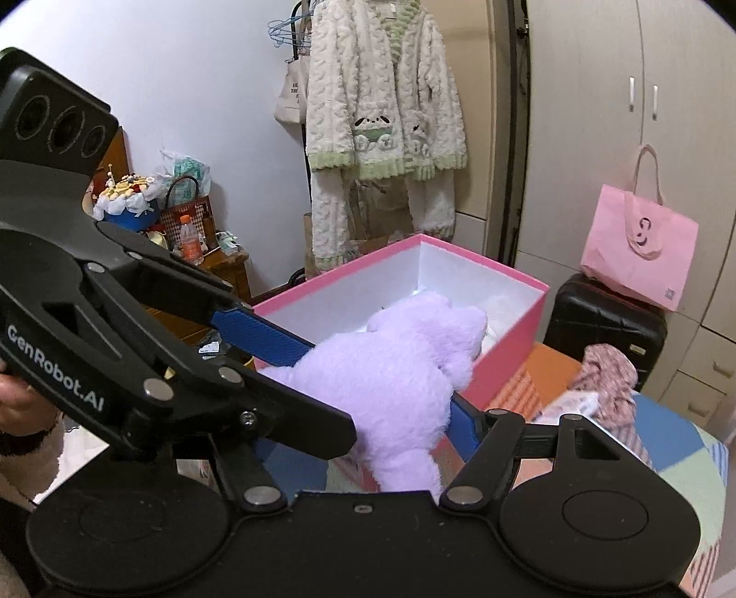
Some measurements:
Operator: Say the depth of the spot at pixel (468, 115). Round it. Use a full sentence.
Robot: The spot at pixel (468, 115) is at a depth of 104 cm.
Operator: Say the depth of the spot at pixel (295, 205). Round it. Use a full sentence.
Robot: The spot at pixel (295, 205) is at a depth of 157 cm.
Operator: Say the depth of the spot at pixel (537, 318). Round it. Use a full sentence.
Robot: The spot at pixel (537, 318) is at a depth of 38 cm.
